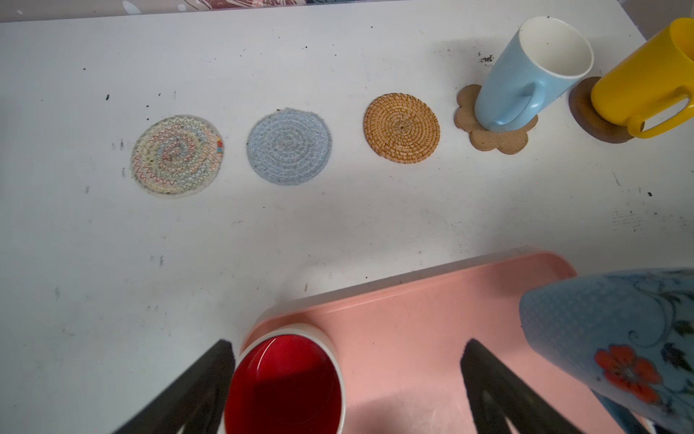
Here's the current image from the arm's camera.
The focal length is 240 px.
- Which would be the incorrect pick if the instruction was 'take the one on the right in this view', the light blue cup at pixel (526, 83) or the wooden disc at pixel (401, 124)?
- the wooden disc
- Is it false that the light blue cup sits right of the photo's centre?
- no
